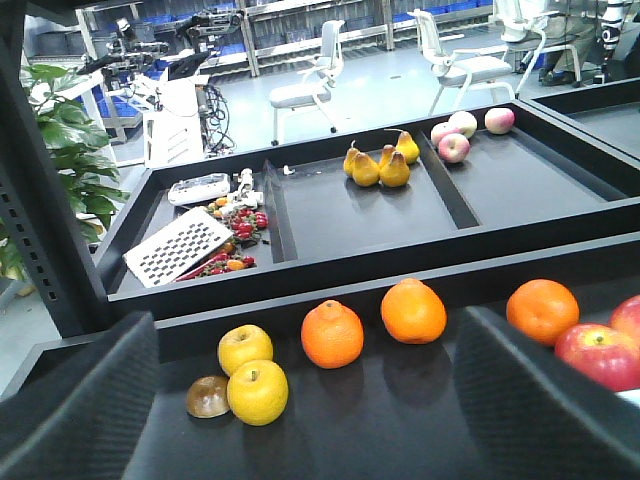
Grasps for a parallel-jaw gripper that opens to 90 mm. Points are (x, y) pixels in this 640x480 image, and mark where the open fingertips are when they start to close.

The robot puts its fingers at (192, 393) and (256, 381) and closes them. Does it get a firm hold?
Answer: No

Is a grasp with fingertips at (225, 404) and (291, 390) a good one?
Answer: Yes

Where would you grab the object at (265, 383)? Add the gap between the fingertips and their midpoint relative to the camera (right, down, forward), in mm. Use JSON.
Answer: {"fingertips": [[226, 405], [291, 383]], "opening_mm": 90, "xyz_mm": [-67, 235, 666]}

